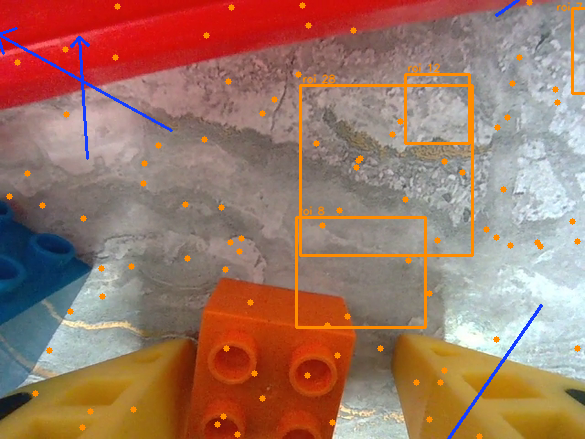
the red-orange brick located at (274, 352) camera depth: 0.072 meters
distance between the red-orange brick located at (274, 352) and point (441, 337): 0.048 meters
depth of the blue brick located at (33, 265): 0.077 meters
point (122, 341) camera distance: 0.093 meters
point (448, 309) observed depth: 0.092 meters
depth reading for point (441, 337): 0.093 meters
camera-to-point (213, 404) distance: 0.073 meters
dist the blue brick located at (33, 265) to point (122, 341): 0.030 meters
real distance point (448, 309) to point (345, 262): 0.030 meters
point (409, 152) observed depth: 0.084 meters
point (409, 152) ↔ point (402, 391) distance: 0.060 meters
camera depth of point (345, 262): 0.089 meters
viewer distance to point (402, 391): 0.089 meters
